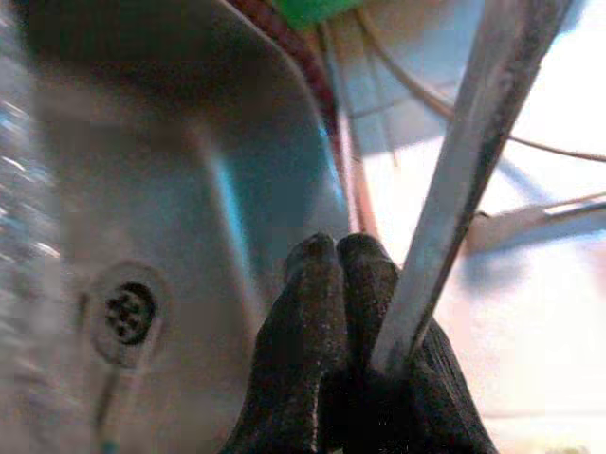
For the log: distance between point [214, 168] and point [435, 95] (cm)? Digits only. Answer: 25.8
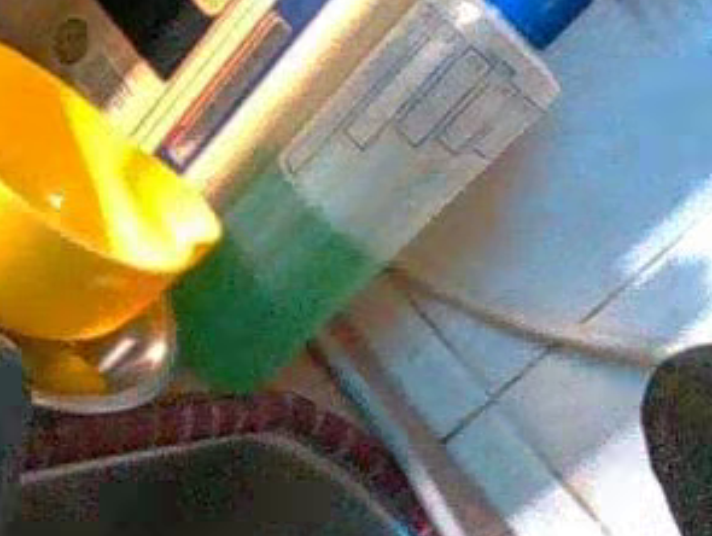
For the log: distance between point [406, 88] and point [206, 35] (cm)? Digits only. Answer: 9.2
